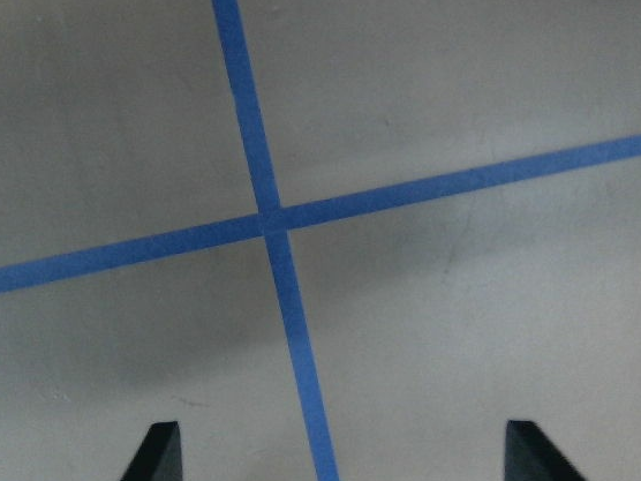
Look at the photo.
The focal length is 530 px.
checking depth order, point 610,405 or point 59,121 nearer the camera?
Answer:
point 59,121
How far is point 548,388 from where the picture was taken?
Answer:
10.3 in
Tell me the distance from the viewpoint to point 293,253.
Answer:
9.0 in
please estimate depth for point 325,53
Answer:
8.7 in
